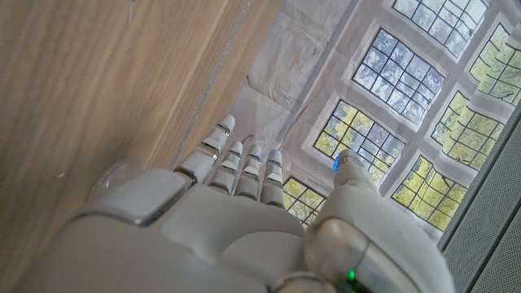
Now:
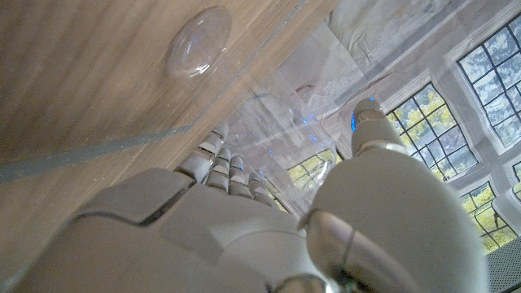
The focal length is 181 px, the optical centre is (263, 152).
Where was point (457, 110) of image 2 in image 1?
[369, 111]
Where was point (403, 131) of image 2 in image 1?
[338, 142]
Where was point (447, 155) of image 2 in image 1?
[380, 147]
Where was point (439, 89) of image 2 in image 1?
[349, 102]
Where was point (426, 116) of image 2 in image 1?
[349, 125]
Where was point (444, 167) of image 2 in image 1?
[382, 157]
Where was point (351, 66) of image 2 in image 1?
[277, 109]
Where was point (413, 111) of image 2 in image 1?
[338, 124]
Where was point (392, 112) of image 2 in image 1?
[323, 131]
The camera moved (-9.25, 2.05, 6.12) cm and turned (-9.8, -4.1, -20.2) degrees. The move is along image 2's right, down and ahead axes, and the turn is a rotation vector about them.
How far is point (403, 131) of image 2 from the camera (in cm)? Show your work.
Match in image 1: (338, 142)
Lens distortion: small
Corrected for the turn = (338, 142) rotated by (9.8, 4.1, 20.2) degrees = (359, 141)
Parallax in x = 359 − 403 = -44 px
Pixels from centre = 359 − 263 = 96 px
Depth = (focal length × move right − pixels from centre × move ahead) / parallax = (181 × (-9.25) − 96 × 6.12) / (-44) = (-1674.25 − 587.52) / (-44) = -2261.77 / (-44) = 51.4 cm
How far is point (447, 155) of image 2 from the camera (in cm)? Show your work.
Match in image 1: (380, 147)
Lens distortion: small
Corrected for the turn = (380, 147) rotated by (9.8, 4.1, 20.2) degrees = (399, 161)
Parallax in x = 399 − 447 = -48 px
Pixels from centre = 399 − 263 = 136 px
Depth = (focal length × move right − pixels from centre × move ahead) / parallax = (181 × (-9.25) − 136 × 6.12) / (-48) = (-1674.25 − 832.32) / (-48) = -2506.57 / (-48) = 52.2 cm
